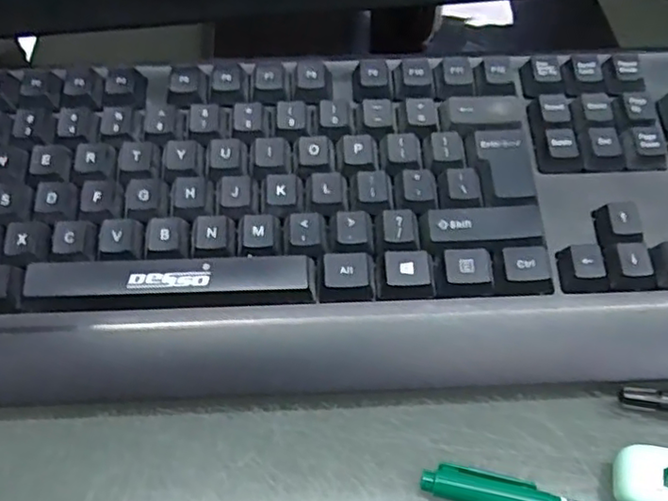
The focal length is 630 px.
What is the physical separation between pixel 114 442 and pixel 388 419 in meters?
0.109

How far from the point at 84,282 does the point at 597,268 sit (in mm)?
203

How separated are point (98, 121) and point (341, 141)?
0.107 metres

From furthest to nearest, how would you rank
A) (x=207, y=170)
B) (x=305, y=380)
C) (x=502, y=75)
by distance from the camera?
(x=502, y=75) > (x=207, y=170) > (x=305, y=380)

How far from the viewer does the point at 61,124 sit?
0.929 feet

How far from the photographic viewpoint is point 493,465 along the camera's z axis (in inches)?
9.35

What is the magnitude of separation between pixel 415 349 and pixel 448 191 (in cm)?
6.9

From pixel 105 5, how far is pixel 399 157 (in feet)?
0.478

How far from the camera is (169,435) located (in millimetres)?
245

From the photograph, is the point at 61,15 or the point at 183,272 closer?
the point at 183,272

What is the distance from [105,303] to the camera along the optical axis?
9.76 inches

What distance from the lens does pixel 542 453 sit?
0.792 ft

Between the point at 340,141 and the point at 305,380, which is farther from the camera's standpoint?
the point at 340,141

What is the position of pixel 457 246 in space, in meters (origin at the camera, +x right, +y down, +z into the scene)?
(0.050, -0.001, 0.259)

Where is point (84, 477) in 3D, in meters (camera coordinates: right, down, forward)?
(-0.095, 0.087, 0.234)

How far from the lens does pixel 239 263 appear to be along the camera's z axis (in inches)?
10.03

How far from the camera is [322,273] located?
251 mm

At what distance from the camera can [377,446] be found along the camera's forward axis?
24.1 cm

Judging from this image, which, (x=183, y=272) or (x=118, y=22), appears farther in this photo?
(x=118, y=22)

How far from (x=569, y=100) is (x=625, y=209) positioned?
0.196 feet

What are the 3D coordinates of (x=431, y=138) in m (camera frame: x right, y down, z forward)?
(0.042, -0.048, 0.283)

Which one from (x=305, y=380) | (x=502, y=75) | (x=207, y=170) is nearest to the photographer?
(x=305, y=380)

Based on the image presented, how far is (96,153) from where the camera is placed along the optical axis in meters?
0.279
